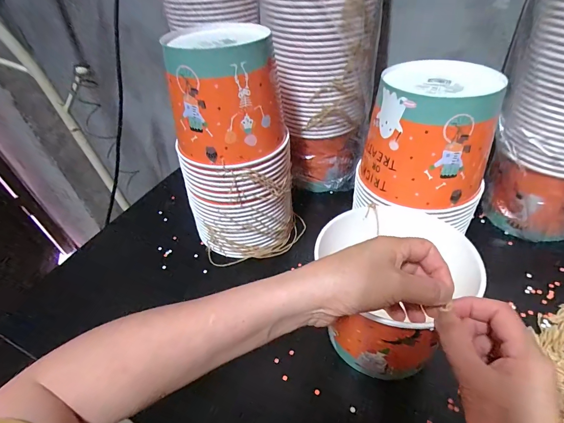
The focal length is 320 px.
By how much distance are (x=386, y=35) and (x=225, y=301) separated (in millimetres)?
549

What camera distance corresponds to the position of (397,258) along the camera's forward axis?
0.810ft

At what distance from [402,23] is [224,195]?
428 mm

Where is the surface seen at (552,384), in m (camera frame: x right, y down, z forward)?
(0.173, 0.111, 0.203)

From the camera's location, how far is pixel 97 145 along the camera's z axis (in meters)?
0.876

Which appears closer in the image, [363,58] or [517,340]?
[517,340]

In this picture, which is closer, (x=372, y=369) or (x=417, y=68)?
(x=372, y=369)

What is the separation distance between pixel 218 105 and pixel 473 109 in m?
0.285

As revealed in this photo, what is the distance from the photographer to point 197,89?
1.157 ft

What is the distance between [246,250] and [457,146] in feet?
1.058

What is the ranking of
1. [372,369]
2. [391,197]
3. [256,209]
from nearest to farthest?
[372,369] < [391,197] < [256,209]

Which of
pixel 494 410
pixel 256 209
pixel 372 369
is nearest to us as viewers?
pixel 494 410

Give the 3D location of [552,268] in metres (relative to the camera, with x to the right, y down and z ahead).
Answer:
(0.411, 0.086, 0.480)

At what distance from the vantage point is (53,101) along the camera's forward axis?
2.533 ft

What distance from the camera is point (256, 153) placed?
0.404 metres

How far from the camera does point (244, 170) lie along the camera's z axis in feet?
1.335

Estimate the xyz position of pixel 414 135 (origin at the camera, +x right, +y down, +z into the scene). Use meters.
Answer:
(0.145, -0.083, 0.347)

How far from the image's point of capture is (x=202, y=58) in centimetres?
34.9

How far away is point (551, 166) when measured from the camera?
41.3 centimetres

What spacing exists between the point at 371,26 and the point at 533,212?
0.357 meters

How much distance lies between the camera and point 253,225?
0.471 meters

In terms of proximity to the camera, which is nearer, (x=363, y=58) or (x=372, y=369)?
(x=372, y=369)

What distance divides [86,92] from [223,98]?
0.603 metres
